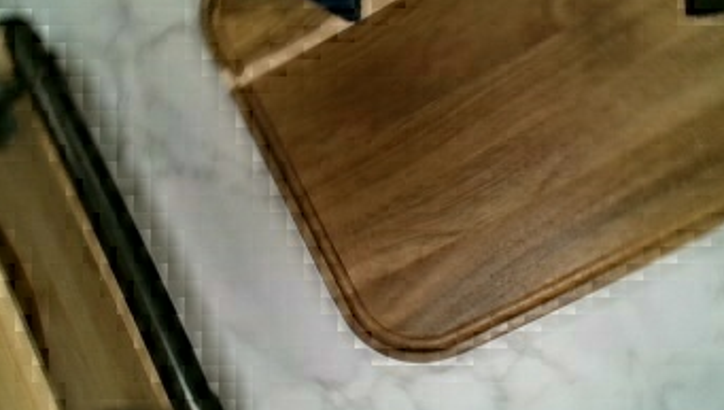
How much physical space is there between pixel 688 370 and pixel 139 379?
335 mm

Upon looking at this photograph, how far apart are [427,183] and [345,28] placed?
0.118m

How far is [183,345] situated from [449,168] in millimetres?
188

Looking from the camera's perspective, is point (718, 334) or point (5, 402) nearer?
point (5, 402)

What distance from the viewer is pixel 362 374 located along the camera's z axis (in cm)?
42.4

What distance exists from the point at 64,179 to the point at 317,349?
195mm

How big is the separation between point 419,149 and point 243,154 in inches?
4.81

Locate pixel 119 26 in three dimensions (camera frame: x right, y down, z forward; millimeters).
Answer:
(-172, -127, 473)

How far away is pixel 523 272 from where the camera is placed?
0.401m

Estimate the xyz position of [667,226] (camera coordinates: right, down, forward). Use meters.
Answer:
(0.186, 0.013, 0.393)

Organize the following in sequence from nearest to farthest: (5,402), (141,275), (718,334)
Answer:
(5,402)
(141,275)
(718,334)

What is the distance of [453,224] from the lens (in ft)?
1.345

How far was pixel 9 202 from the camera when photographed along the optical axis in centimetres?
37.2

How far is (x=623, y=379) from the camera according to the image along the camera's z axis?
402 mm

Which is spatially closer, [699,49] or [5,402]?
[5,402]

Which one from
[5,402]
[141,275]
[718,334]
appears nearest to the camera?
[5,402]

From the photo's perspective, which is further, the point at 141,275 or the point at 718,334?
the point at 718,334

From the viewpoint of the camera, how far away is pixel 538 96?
0.409 metres

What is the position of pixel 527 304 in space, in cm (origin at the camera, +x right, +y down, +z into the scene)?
(10.1, 6.1, 39.9)

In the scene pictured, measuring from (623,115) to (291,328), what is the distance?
0.251m

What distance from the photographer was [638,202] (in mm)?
395

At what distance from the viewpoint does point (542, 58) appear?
41.1cm

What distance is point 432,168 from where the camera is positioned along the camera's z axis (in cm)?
41.5
